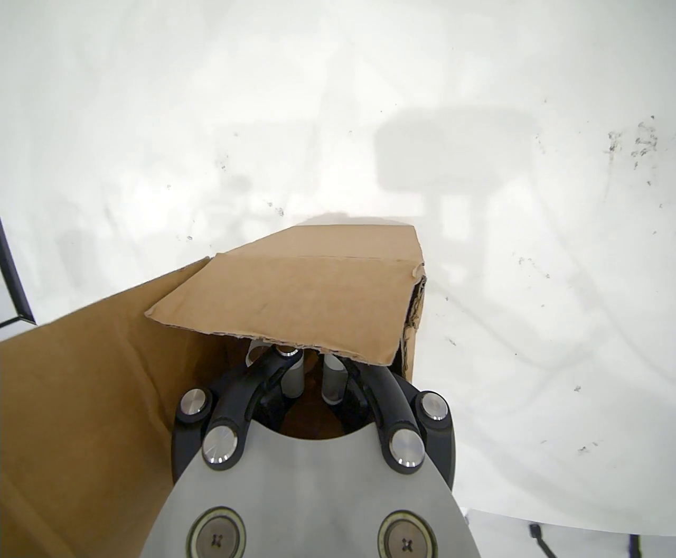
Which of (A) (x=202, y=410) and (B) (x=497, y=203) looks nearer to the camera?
(A) (x=202, y=410)

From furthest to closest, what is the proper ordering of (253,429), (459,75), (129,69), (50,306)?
(50,306) > (129,69) > (459,75) > (253,429)

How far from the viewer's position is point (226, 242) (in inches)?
7.54

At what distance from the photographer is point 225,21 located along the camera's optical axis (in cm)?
13.7

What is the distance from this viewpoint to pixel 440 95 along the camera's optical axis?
119mm

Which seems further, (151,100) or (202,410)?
(151,100)

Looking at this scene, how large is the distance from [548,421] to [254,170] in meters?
0.259

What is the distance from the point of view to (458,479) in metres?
0.196

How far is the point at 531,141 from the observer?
113 millimetres

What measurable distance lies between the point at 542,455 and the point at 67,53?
0.462m

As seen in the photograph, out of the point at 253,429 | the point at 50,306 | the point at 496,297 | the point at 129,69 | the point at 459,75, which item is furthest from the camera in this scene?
the point at 50,306

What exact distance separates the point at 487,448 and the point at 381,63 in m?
0.262

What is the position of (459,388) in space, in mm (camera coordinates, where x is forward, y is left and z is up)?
(170, -100, -77)

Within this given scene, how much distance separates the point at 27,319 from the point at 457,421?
52.3 cm

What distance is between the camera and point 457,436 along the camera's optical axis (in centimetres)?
18.4

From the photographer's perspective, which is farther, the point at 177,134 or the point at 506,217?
the point at 177,134

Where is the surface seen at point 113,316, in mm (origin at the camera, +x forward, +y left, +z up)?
(73, 58, -11)

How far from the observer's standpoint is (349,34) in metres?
0.122

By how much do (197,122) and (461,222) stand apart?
176 mm

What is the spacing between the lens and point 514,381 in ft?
0.511

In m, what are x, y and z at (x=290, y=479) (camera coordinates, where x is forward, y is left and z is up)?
(0.055, 0.005, -0.043)

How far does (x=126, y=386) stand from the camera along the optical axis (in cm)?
7.3

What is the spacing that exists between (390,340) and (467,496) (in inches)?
9.55
